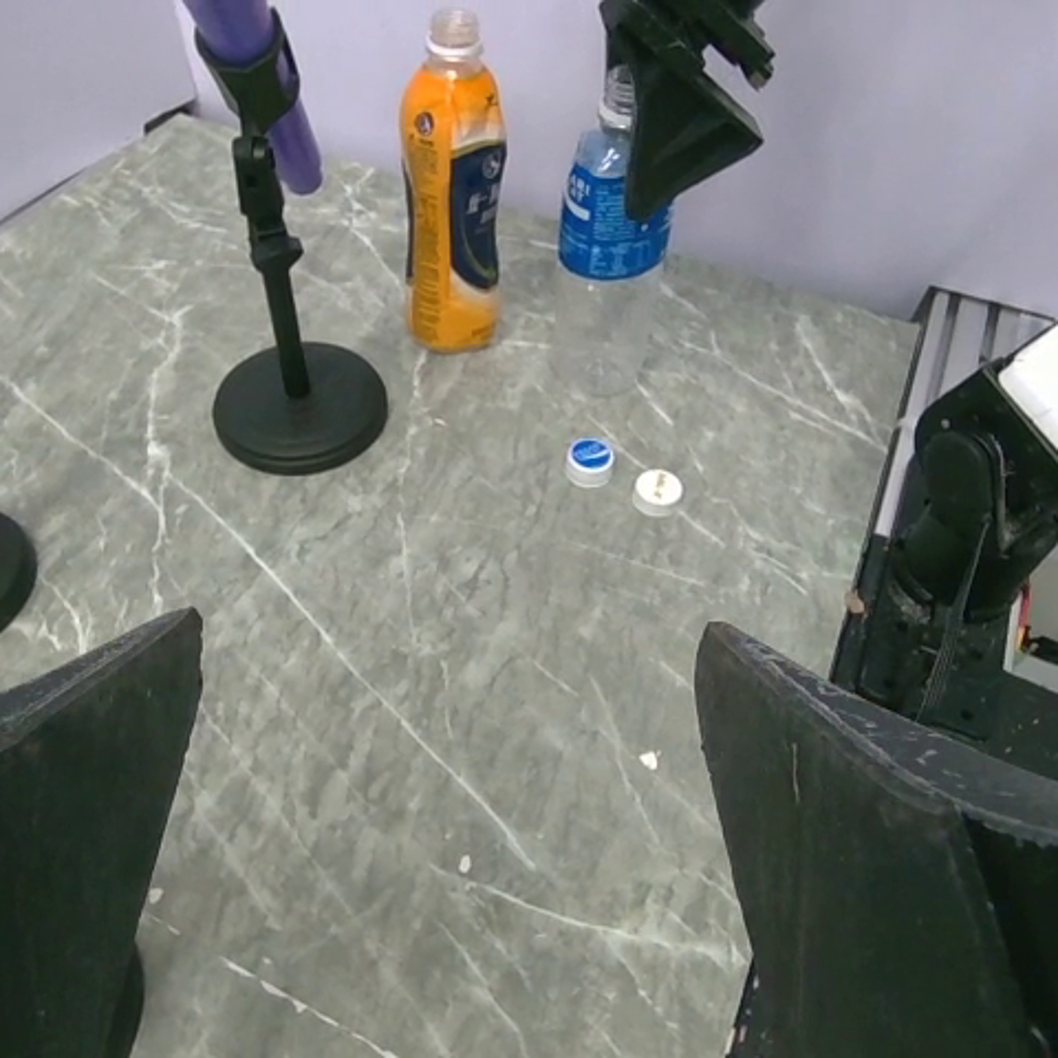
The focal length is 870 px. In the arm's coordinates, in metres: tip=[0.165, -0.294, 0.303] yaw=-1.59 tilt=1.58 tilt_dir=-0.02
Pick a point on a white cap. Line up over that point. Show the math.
White cap: at (657, 490)
Going straight down, the gripper lands at: (455, 1007)
Gap right in the picture ≈ 0.118 m
Gap up in the picture ≈ 0.283 m
Picture right, in the arm's axes = (cos(yaw), sin(yaw)) = (cos(-1.59), sin(-1.59)) = (-0.019, -1.000)
Picture up, in the arm's axes = (-sin(yaw), cos(yaw)) = (1.000, -0.019)
Move = gap right * picture right + gap up * picture up = 0.118 * (-0.019, -1.000) + 0.283 * (1.000, -0.019) = (0.281, -0.123) m
Target = tip + move = (0.165, -0.294) + (0.281, -0.123) = (0.446, -0.417) m
Distance to move = sqrt(0.281^2 + (-0.123)^2) = 0.307 m
Lined up before the move (within 0.02 m)? 0.307 >= 0.02, so no
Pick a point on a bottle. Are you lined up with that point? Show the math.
Bottle: at (452, 120)
Going straight down, the gripper lands at: (455, 1007)
Gap right in the picture ≈ -0.012 m
Gap up in the picture ≈ 0.412 m
Picture right, in the arm's axes = (cos(yaw), sin(yaw)) = (cos(-1.59), sin(-1.59)) = (-0.019, -1.000)
Picture up, in the arm's axes = (-sin(yaw), cos(yaw)) = (1.000, -0.019)
Move = gap right * picture right + gap up * picture up = -0.012 * (-0.019, -1.000) + 0.412 * (1.000, -0.019) = (0.412, 0.004) m
Target = tip + move = (0.165, -0.294) + (0.412, 0.004) = (0.577, -0.290) m
Distance to move = sqrt(0.412^2 + 0.004^2) = 0.412 m
Lined up (within 0.02 m)? 0.412 >= 0.02, so no
